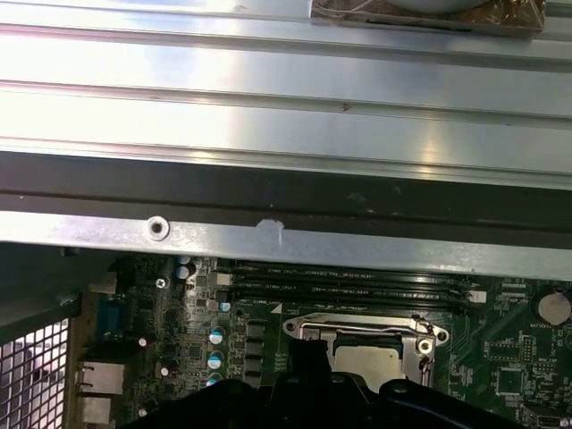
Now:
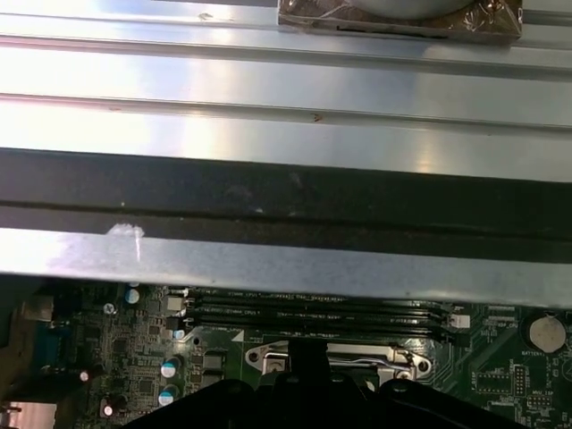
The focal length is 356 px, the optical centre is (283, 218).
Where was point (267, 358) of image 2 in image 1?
[303, 328]
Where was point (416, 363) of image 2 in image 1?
[436, 333]
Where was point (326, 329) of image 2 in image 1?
[356, 303]
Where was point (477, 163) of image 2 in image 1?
[495, 151]
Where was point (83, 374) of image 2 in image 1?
[141, 341]
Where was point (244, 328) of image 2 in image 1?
[282, 301]
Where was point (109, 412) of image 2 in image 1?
[165, 373]
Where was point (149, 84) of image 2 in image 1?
[188, 74]
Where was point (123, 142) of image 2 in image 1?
[165, 130]
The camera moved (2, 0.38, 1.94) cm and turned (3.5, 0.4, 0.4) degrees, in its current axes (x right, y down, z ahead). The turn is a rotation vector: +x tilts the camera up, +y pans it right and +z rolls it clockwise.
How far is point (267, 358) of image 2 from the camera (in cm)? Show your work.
In image 1: (303, 328)
Lens distortion: small
Without the rotation = (303, 328) rotated by (-3.5, -0.4, -0.4) degrees = (302, 352)
Disparity in x = 302 - 267 = 35 px
Pixels from centre = 302 - 283 = 19 px
Depth = (focal length * move right - pixels from centre * move ahead) / disparity = (356 * 2 - 19 * 1.94) / 35 = (712 - 36.86) / 35 = 675.14 / 35 = 19.3 cm
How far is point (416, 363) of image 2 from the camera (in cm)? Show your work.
In image 1: (436, 333)
Lens distortion: small
Without the rotation = (436, 333) rotated by (-3.5, -0.4, -0.4) degrees = (437, 356)
Disparity in x = 437 - 416 = 21 px
Pixels from centre = 437 - 283 = 154 px
Depth = (focal length * move right - pixels from centre * move ahead) / disparity = (356 * 2 - 154 * 1.94) / 21 = (712 - 298.76) / 21 = 413.24 / 21 = 19.7 cm
